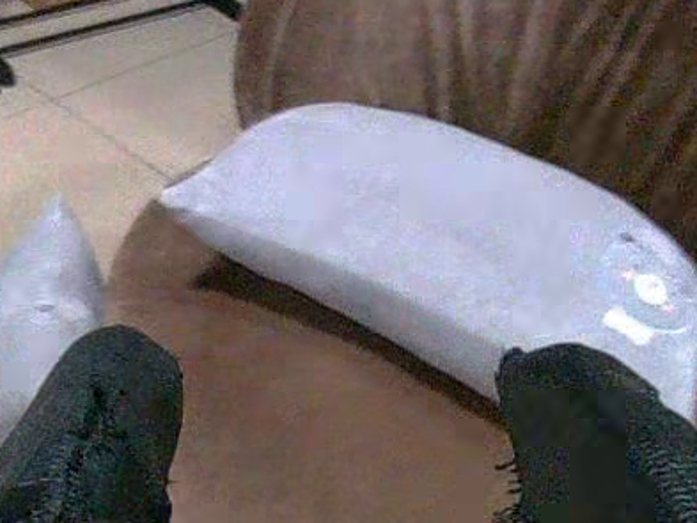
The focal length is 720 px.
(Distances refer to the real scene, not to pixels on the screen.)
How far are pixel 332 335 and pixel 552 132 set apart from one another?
1.132ft

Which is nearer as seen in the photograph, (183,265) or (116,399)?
(116,399)

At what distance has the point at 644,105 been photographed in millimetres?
713

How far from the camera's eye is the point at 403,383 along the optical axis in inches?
22.38

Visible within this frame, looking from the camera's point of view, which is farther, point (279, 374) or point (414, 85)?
point (414, 85)

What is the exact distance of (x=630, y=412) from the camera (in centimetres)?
7.8

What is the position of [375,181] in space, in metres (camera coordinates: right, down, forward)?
(0.020, -0.059, 0.555)

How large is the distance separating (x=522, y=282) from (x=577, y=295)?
37 mm

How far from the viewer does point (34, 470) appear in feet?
0.20

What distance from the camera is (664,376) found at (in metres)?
0.47

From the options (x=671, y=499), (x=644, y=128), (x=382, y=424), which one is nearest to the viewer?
(x=671, y=499)

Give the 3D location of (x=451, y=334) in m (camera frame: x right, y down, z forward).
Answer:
(0.073, 0.053, 0.518)

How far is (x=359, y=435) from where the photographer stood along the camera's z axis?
0.53 m

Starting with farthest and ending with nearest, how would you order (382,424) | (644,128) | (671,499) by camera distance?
1. (644,128)
2. (382,424)
3. (671,499)

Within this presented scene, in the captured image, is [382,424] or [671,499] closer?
[671,499]

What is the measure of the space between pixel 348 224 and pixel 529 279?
0.13m

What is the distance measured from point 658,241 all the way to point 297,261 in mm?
268

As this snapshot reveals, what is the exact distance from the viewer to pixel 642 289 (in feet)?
1.66

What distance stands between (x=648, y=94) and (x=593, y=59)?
0.06 m

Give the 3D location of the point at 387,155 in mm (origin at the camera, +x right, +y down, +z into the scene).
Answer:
(30, -83, 577)

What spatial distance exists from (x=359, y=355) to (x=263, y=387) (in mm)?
82

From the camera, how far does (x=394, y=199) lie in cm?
54.4

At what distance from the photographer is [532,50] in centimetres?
76.1
